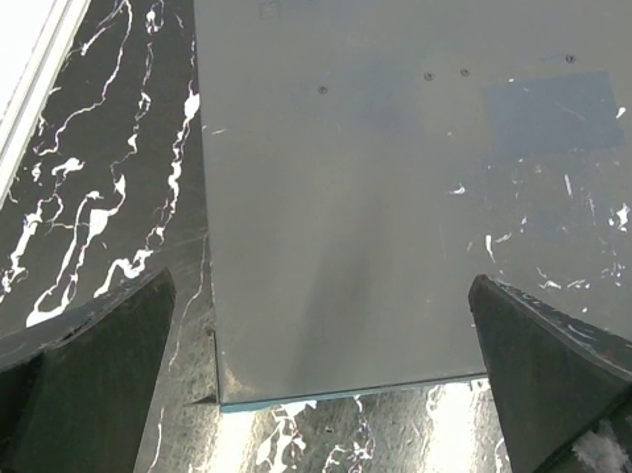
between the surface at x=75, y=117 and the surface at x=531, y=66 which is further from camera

the surface at x=75, y=117

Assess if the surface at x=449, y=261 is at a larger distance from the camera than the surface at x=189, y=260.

no

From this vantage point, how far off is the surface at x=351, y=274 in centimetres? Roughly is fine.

about 30 centimetres

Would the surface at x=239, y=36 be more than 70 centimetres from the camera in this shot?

no

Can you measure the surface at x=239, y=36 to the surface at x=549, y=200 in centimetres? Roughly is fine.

about 22 centimetres

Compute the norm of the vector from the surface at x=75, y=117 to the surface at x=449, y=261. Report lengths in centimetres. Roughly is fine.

about 29 centimetres

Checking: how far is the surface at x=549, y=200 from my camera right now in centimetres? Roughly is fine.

about 30 centimetres

